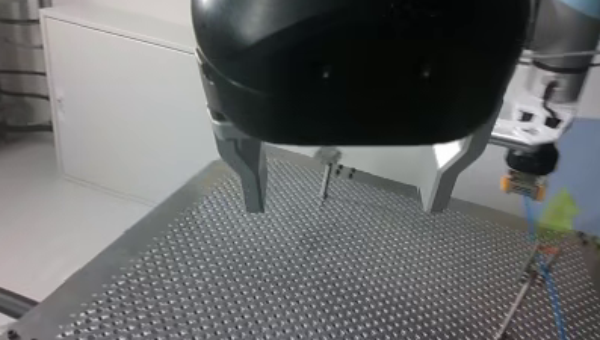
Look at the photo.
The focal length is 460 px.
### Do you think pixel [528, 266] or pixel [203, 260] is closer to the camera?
Pixel [528, 266] is the nearer one.

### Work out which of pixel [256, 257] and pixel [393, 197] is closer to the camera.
pixel [256, 257]

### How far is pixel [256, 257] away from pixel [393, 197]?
roughly 37.2 centimetres

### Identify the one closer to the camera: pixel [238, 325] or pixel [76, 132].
Looks like pixel [238, 325].

